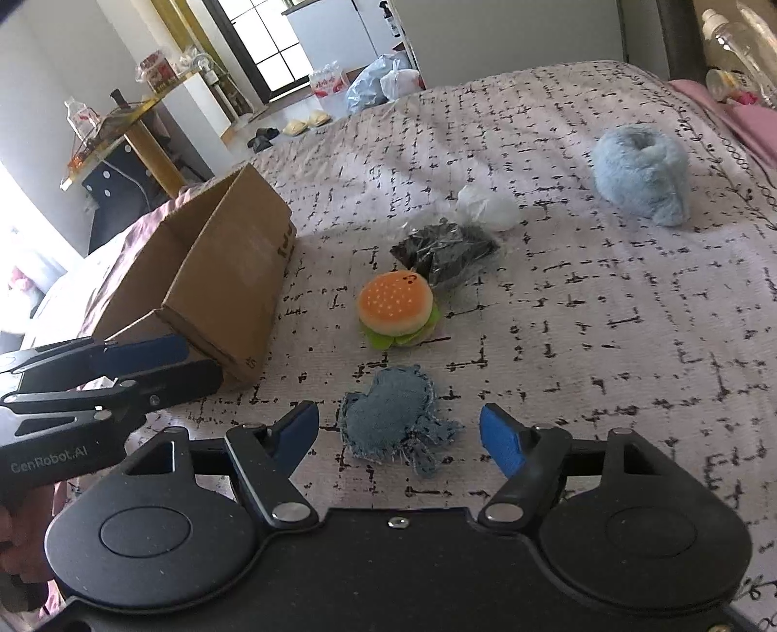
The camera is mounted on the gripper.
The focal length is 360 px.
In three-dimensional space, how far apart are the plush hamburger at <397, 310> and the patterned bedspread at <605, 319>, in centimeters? 13.7 centimetres.
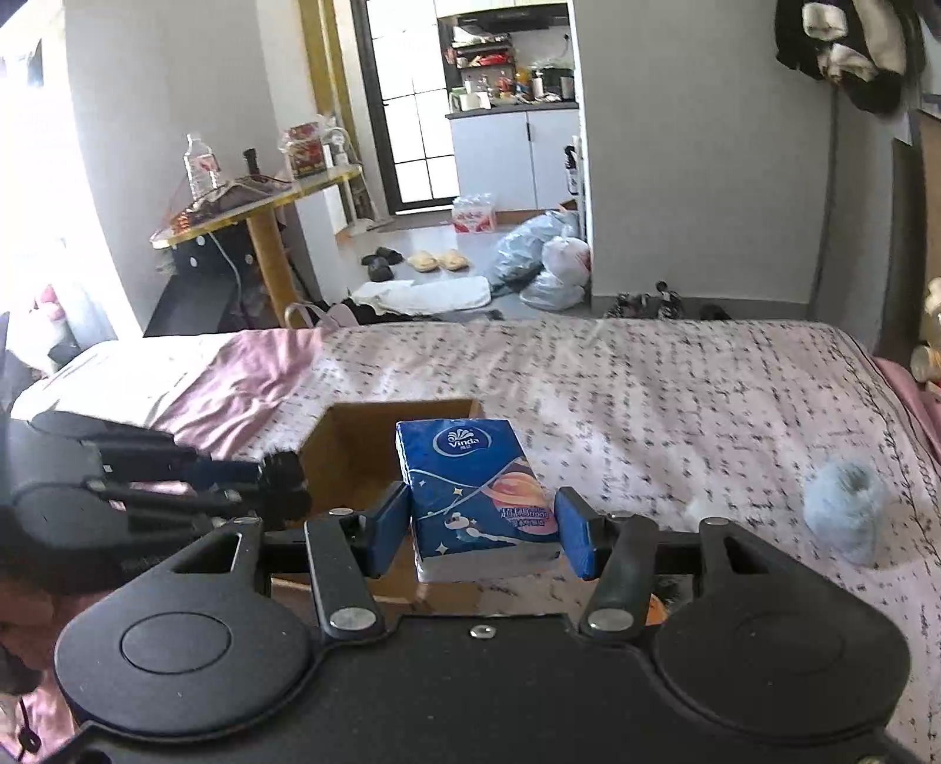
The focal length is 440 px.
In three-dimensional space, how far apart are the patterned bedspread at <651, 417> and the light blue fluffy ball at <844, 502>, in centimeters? 24.7 centimetres.
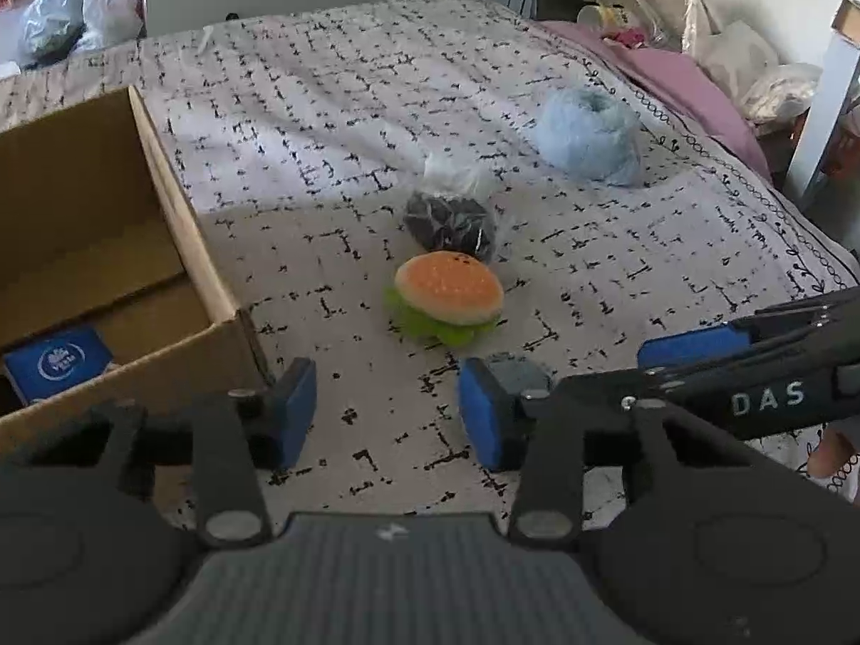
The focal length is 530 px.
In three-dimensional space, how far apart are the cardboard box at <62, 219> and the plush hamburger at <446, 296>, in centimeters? 24.5 centimetres.
